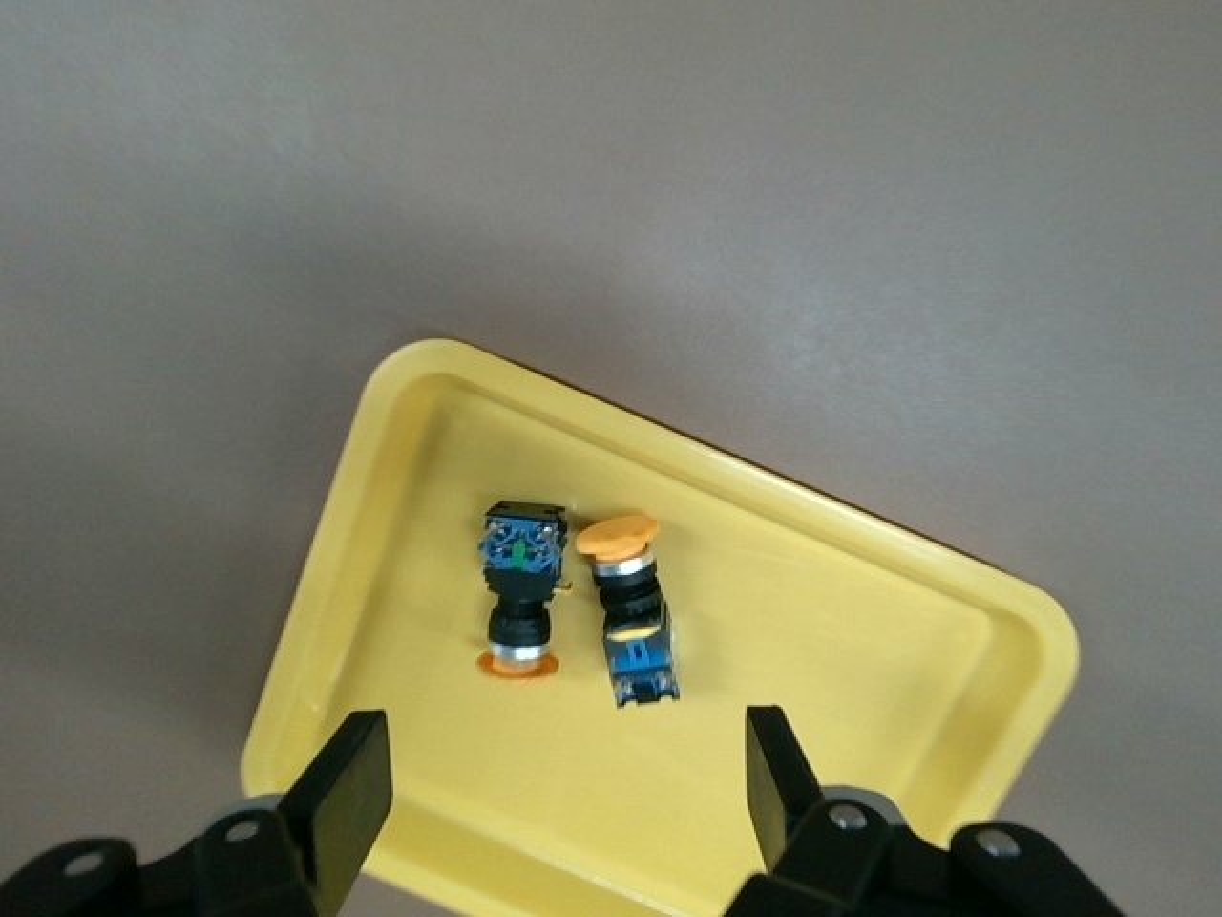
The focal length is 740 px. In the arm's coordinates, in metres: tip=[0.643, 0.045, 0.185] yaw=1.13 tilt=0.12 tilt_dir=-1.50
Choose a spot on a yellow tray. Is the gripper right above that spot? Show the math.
Yellow tray: at (919, 667)
Spot straight below the gripper: (623, 539)
Gap right in the image ≈ 0.137 m
Gap up in the image ≈ -0.072 m
Image right, in the arm's axes = (cos(yaw), sin(yaw)) = (cos(1.13), sin(1.13)) = (0.427, 0.904)
Image up, in the arm's axes = (-sin(yaw), cos(yaw)) = (-0.904, 0.427)
Move = gap right × image right + gap up × image up = 0.137 × (0.427, 0.904) + (-0.072) × (-0.904, 0.427) = (0.124, 0.093) m
Goal = tip + move = (0.643, 0.045) + (0.124, 0.093) = (0.767, 0.138) m
Length of the move = √(0.124² + 0.093²) = 0.155 m
Lined up (within 0.02 m)? 0.155 ≥ 0.02, so no
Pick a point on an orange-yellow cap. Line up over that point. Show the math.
Orange-yellow cap: at (617, 539)
Spot straight below the gripper: (623, 539)
Gap right in the image ≈ -0.002 m
Gap up in the image ≈ 0.000 m
Image right, in the arm's axes = (cos(yaw), sin(yaw)) = (cos(1.13), sin(1.13)) = (0.427, 0.904)
Image up, in the arm's axes = (-sin(yaw), cos(yaw)) = (-0.904, 0.427)
Move = gap right × image right + gap up × image up = -0.002 × (0.427, 0.904) + 0.000 × (-0.904, 0.427) = (-0.001, -0.002) m
Goal = tip + move = (0.643, 0.045) + (-0.001, -0.002) = (0.642, 0.043) m
Length of the move = √((-0.001)² + (-0.002)²) = 0.002 m
Lined up to begin with (within 0.02 m)? 0.002 < 0.02, so yes
